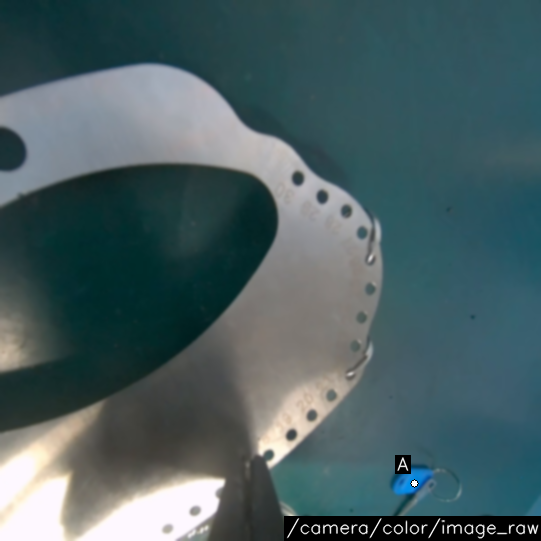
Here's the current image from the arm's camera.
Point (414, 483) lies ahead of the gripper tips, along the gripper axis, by 9.0 centimeters.
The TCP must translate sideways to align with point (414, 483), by 13.6 centimeters right.
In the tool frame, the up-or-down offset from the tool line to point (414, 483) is 13.8 centimeters down.
